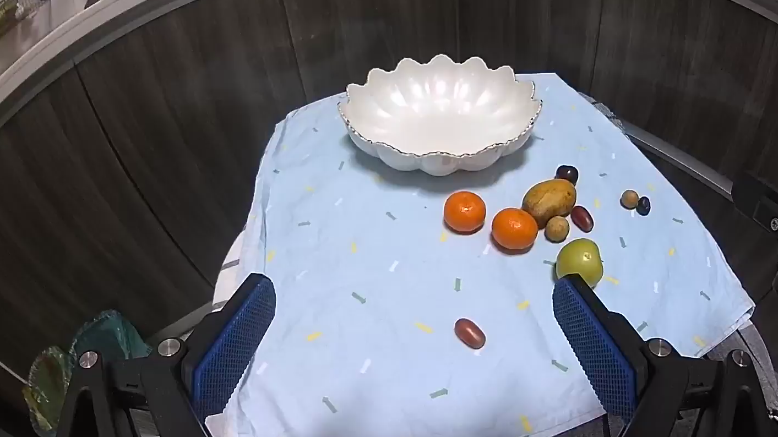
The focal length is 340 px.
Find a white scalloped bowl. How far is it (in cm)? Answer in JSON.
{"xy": [440, 120], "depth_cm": 52.7}
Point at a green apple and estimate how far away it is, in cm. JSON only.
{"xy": [579, 261], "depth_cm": 26.9}
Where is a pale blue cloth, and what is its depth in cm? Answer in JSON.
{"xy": [363, 246], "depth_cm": 35.4}
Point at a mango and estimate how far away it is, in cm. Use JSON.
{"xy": [549, 201], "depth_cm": 34.2}
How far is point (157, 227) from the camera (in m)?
0.548
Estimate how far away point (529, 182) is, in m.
0.410
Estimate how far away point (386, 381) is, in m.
0.240
